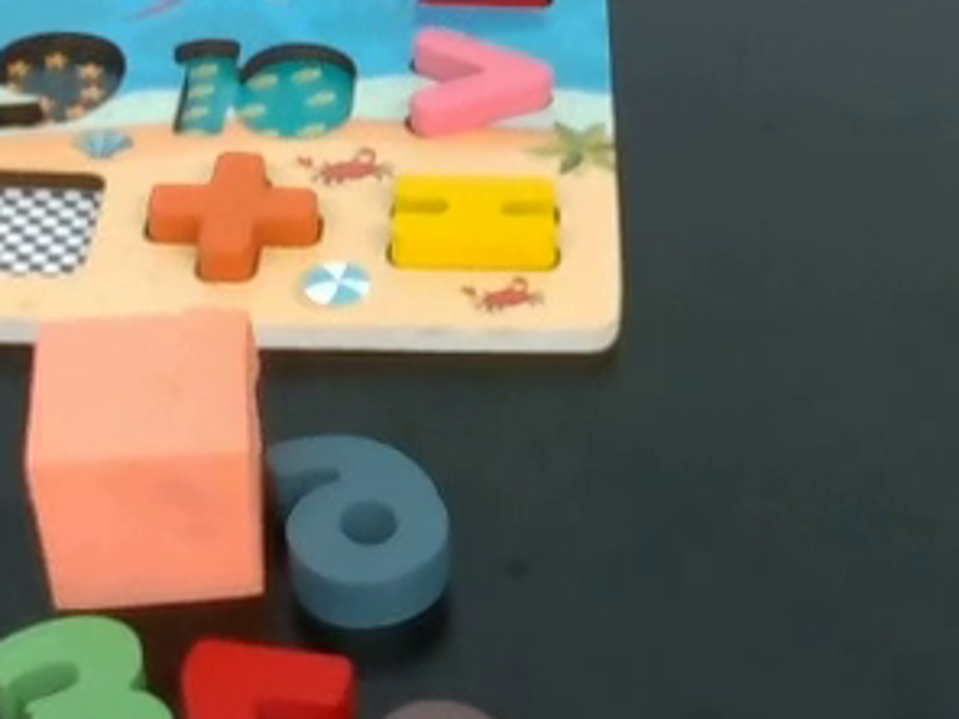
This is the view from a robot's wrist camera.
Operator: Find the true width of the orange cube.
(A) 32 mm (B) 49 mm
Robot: (A) 32 mm
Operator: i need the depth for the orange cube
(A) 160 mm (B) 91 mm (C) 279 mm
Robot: (C) 279 mm
